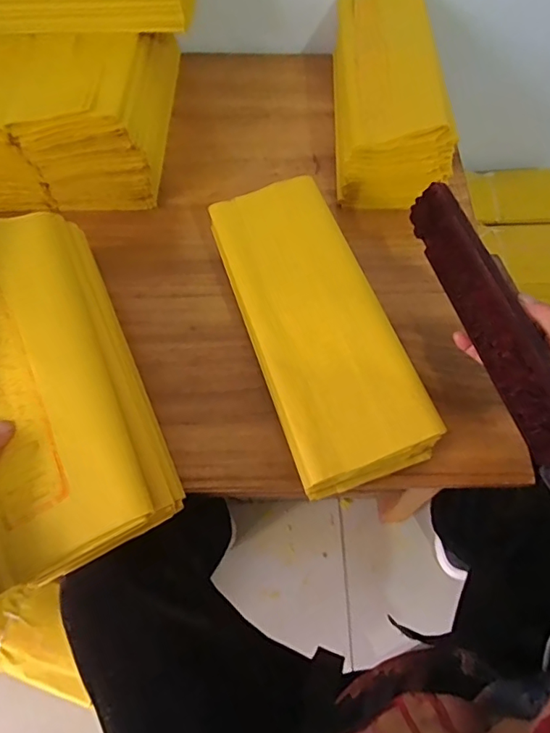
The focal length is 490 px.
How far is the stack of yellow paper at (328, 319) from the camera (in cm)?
50.4
